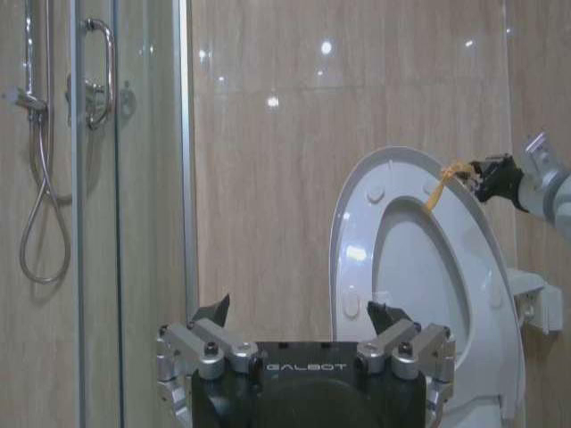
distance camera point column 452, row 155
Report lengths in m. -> Approximately 0.998 m
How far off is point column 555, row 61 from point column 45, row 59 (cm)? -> Approximately 162.7 cm
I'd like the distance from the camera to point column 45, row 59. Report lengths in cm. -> Approximately 101.3 cm
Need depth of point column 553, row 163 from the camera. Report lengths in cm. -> Approximately 49.9 cm
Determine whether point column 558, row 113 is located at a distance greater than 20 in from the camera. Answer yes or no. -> Yes
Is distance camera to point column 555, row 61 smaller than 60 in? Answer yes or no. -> Yes
